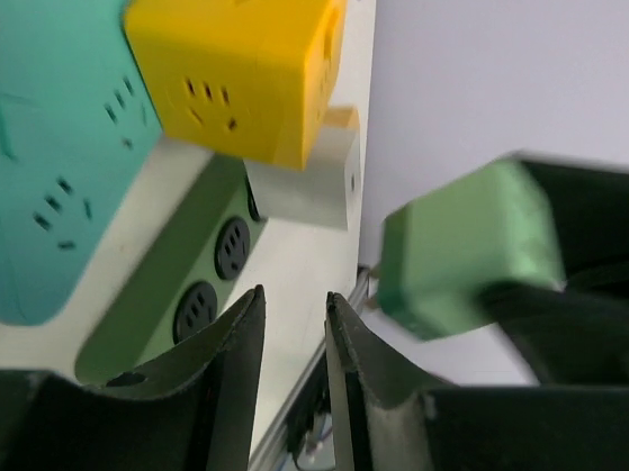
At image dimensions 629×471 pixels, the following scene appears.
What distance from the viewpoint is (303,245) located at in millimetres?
453

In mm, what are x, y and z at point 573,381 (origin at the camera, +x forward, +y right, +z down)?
(120, 72, 41)

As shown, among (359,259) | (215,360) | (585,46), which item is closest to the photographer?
(215,360)

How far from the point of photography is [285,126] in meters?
0.154

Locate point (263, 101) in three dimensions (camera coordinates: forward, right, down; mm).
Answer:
(146, -17, -44)

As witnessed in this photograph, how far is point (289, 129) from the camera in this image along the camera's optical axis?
155mm

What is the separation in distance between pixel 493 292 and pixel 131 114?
0.130 meters

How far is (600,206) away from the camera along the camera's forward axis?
0.441ft

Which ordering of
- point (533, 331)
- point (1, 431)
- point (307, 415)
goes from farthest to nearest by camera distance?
point (307, 415) → point (533, 331) → point (1, 431)

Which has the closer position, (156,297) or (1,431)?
(1,431)

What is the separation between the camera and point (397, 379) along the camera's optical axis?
0.076 metres

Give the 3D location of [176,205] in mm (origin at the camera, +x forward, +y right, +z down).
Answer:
(239, -75, -16)

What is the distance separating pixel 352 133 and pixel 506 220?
13.3cm

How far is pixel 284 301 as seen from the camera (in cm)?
42.1

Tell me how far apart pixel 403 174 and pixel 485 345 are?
0.346 metres

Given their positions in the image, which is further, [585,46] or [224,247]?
[585,46]

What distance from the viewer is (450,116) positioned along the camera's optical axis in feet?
2.239

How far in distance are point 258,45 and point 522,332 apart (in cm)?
10.8

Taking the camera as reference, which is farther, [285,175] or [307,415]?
[307,415]

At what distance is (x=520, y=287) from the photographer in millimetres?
103

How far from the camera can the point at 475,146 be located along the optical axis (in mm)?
685

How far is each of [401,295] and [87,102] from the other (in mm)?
107

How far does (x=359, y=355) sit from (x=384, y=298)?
0.126 ft
